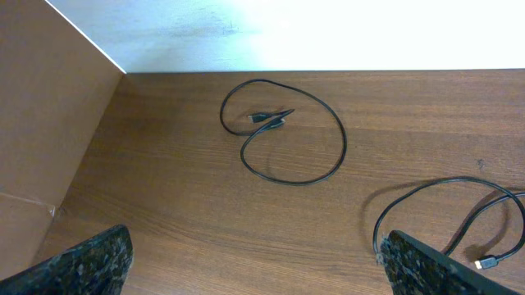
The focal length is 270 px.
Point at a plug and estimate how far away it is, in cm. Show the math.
Pixel: (487, 261)
Endpoints: (476, 265), (496, 259)
Size in pixels = √((496 − 476)² + (265 − 259)²) = 21 px
Physical size ≈ 2.9 cm
Depth = focal length × physical size / size in pixels = 270 × 2.9 / 21 = 37.3 cm
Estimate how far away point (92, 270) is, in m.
0.073
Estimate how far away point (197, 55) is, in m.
0.666
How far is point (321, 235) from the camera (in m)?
0.468
